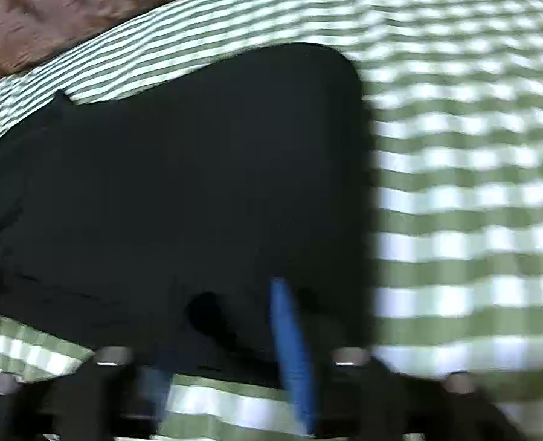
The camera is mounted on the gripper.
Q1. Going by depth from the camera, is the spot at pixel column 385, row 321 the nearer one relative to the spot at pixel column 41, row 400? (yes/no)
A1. No

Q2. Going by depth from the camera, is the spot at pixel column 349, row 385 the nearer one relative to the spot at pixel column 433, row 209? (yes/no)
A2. Yes

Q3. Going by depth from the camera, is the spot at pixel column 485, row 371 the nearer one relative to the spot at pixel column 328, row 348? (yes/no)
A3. No

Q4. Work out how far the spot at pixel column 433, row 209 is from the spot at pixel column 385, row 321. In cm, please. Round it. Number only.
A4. 6

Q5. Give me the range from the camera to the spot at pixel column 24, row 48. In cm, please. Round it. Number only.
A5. 56

